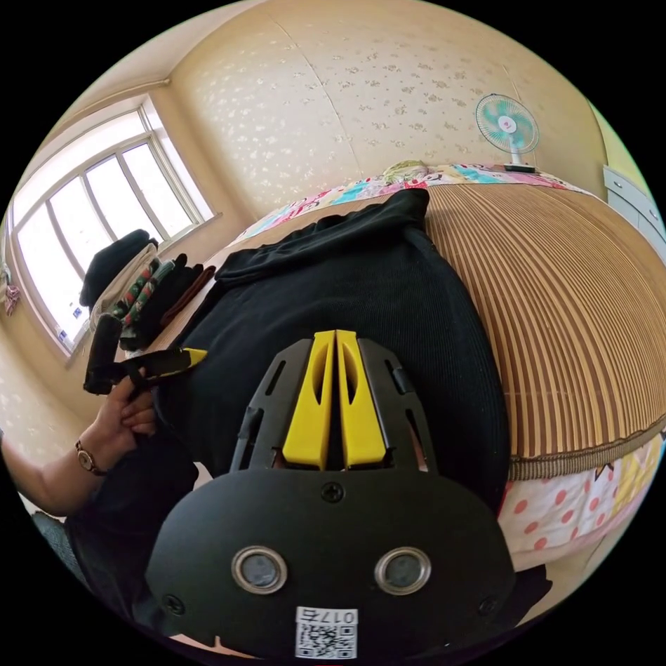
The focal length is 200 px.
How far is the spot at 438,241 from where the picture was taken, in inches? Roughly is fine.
around 10 inches

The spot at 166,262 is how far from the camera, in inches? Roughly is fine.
around 22 inches

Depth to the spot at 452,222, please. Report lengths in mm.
around 296 millimeters

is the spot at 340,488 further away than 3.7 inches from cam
no

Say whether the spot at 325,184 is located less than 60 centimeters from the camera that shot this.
no

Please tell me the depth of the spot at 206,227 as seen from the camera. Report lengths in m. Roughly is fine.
around 1.60 meters

